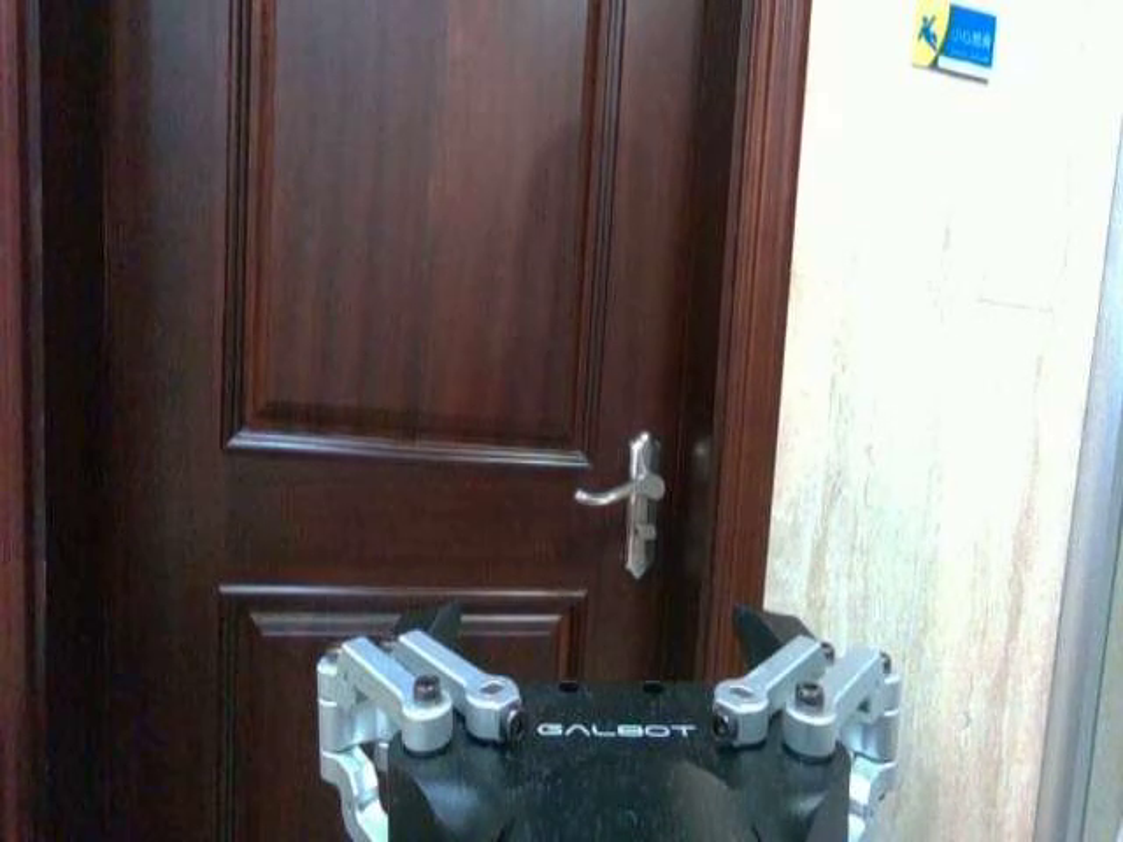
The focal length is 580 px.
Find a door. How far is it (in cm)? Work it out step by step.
Pixel: (422, 349)
Endpoints: (108, 418), (678, 421)
Size in the image = √((678 − 108)² + (421 − 418)²) = 570 px
Actual size ≈ 71.9 cm
Distance = focal length × actual size ÷ size in the image = 580 × 71.9 ÷ 570 = 73.2 cm
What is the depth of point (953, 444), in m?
0.809
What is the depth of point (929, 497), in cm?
80.5
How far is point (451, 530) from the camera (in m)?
0.772
